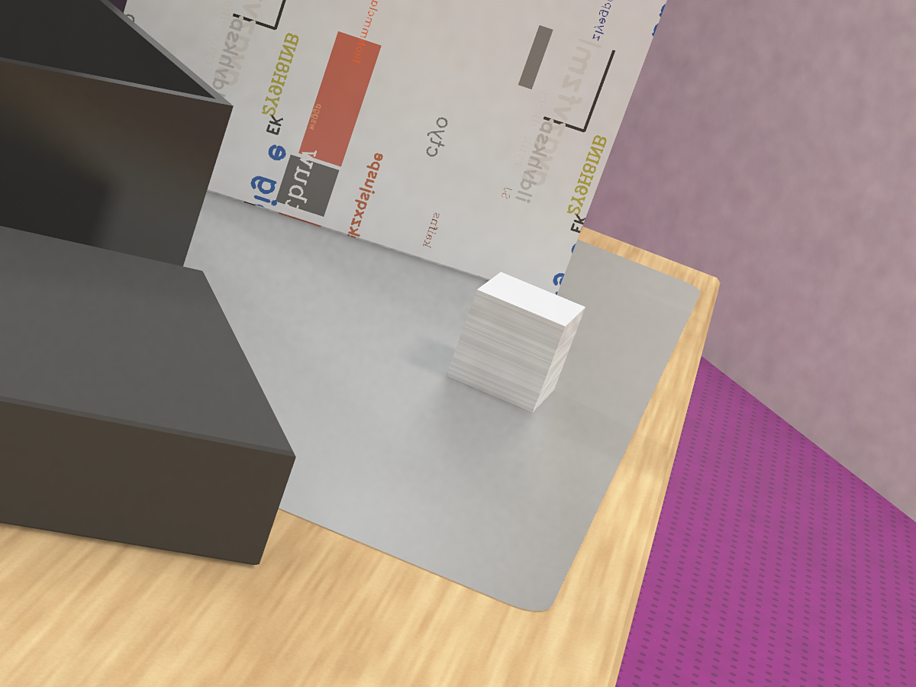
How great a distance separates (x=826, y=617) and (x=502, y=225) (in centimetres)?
243.6

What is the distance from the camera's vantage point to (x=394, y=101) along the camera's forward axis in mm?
720

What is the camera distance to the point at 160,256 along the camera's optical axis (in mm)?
580

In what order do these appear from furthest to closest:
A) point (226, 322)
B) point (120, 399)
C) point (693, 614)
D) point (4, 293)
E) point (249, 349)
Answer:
point (693, 614) → point (249, 349) → point (226, 322) → point (4, 293) → point (120, 399)

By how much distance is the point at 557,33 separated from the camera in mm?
715

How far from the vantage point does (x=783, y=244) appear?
400.0 centimetres

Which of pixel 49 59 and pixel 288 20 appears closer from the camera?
pixel 49 59

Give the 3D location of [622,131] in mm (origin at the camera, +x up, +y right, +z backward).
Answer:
(456, 354, -4464)

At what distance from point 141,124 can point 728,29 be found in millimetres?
3751

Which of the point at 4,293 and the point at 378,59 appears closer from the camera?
the point at 4,293

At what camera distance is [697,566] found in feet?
10.140

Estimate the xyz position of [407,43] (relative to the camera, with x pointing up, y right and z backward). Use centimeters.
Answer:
(10.3, -1.7, -71.4)

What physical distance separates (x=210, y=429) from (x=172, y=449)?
1.0cm

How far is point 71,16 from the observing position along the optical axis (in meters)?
0.656

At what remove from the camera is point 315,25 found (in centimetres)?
71.1

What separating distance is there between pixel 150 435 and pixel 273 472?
29 millimetres

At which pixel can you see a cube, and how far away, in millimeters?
[515,341], 622 millimeters

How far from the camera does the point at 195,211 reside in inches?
22.80
